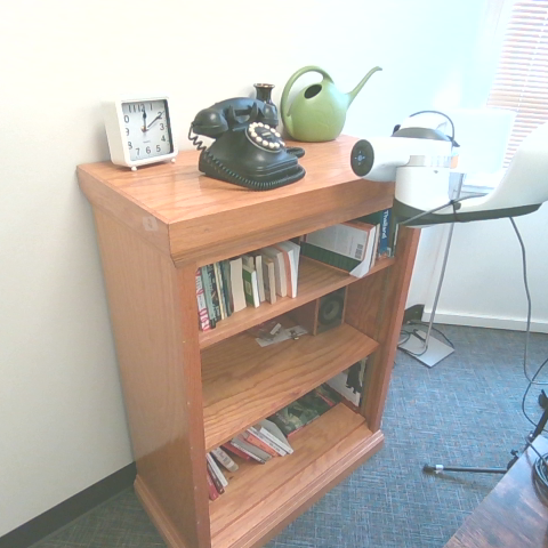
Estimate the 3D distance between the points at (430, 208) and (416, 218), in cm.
3.1
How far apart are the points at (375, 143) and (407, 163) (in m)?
0.069
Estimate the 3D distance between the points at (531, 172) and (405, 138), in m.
0.229
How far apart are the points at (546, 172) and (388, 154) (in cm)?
26.3
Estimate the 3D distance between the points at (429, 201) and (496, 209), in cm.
11.8
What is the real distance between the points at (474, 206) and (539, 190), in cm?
10.3
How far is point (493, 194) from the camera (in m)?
0.727
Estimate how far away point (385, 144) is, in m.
0.834
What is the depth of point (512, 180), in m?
0.695
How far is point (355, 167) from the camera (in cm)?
87.4
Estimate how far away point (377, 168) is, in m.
0.846
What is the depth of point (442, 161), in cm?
80.9
